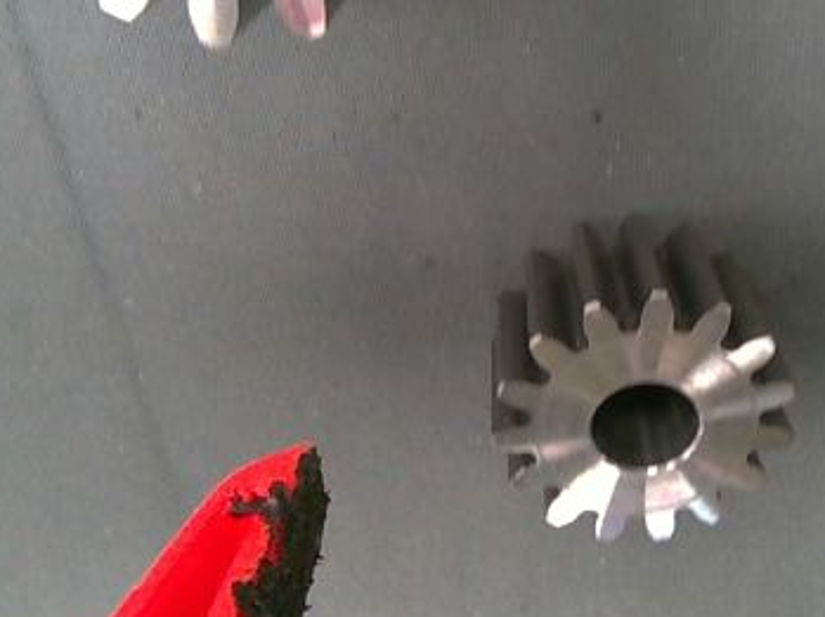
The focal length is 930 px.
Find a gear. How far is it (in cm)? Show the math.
Pixel: (644, 388)
Edge pixels: (644, 221), (644, 521)
Apparent size = 521 - 221 = 300 px
Real size: about 4.6 cm
Depth = focal length * real size / apparent size = 930 * 4.6 / 300 = 14.3 cm
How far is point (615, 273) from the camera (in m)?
0.14
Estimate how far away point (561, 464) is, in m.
0.13
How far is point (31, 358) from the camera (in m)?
0.15
